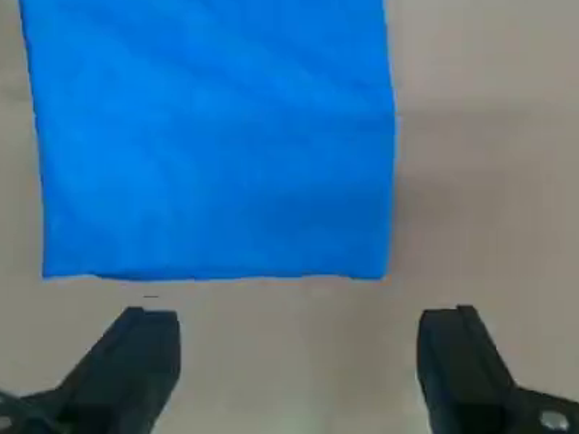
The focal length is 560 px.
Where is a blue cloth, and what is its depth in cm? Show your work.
Location: (215, 102)
Edges: (37, 116), (393, 116)
Size in the image = 393 - 37 = 356 px
Actual size ≈ 38.2 cm
Depth = focal length · actual size / size in the image = 560 · 38.2 / 356 = 60.1 cm
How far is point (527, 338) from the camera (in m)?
0.666
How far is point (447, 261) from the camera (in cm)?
64.3
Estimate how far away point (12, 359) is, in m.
0.668
